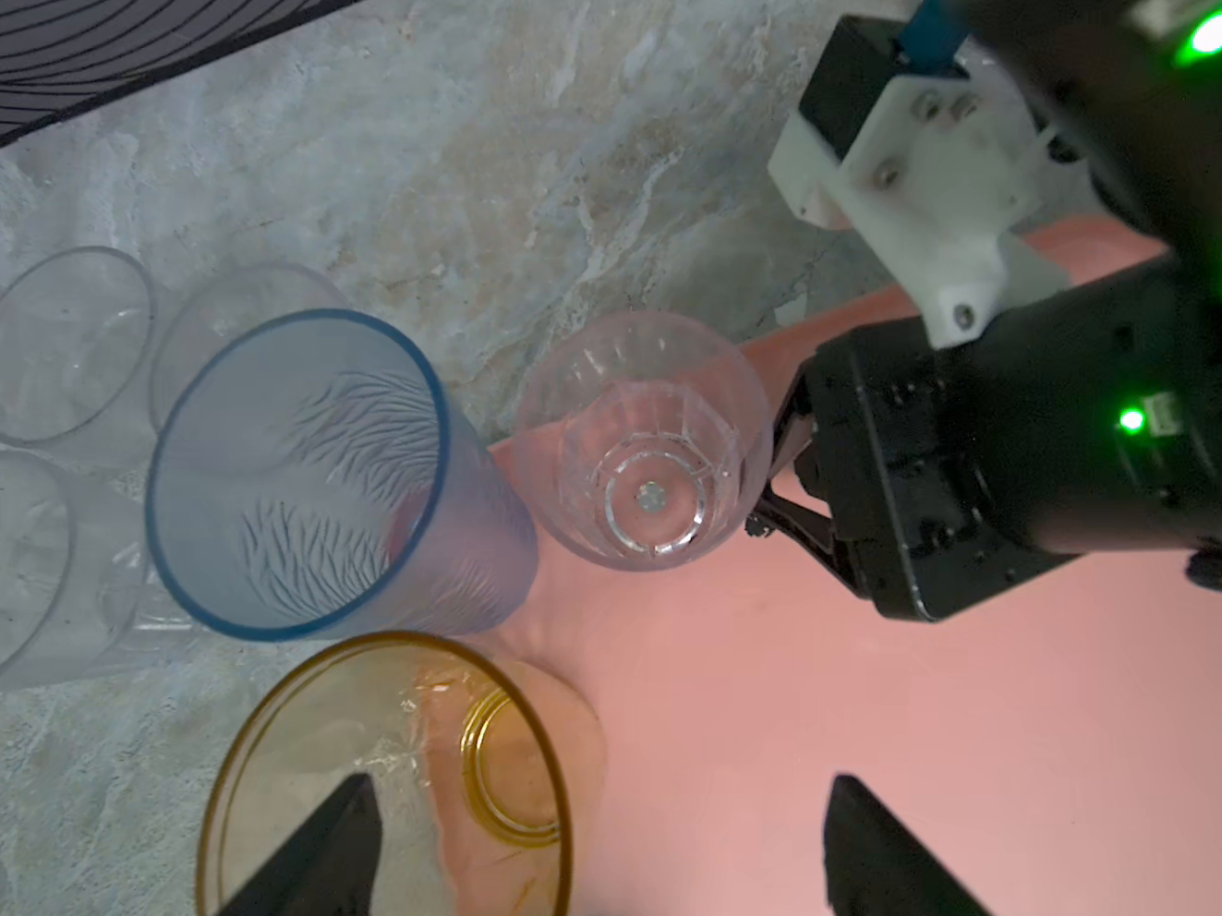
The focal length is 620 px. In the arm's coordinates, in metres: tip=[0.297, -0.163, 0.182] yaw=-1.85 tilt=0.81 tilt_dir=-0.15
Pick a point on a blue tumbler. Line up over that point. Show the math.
Blue tumbler: at (302, 473)
Spot straight below the gripper: (659, 716)
Gap right in the picture ≈ -0.111 m
Gap up in the picture ≈ 0.075 m
Picture right, in the arm's axes = (cos(yaw), sin(yaw)) = (cos(-1.85), sin(-1.85)) = (-0.276, -0.961)
Picture up, in the arm's axes = (-sin(yaw), cos(yaw)) = (0.961, -0.276)
Move = gap right × picture right + gap up × picture up = -0.111 × (-0.276, -0.961) + 0.075 × (0.961, -0.276) = (0.103, 0.086) m
Target = tip + move = (0.297, -0.163) + (0.103, 0.086) = (0.400, -0.077) m
Length of the move = √(0.103² + 0.086²) = 0.134 m
Already lined up (within 0.02 m)? 0.134 ≥ 0.02, so no
